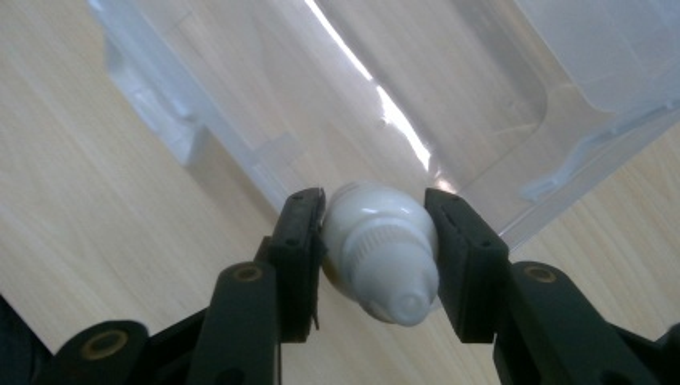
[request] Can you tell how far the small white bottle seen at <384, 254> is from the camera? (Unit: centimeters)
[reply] That's 7.2 cm.
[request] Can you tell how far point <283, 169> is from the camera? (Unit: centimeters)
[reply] That's 24.4 cm.
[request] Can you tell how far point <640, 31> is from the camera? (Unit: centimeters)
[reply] That's 24.2 cm.
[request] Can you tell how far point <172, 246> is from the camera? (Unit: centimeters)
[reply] That's 24.5 cm.
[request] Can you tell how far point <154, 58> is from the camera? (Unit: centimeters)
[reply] That's 14.3 cm.
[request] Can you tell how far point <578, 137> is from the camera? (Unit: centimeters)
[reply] That's 24.6 cm.
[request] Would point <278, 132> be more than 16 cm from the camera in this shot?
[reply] Yes
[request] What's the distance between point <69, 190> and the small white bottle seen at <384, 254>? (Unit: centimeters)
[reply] Looks like 26.1 cm.
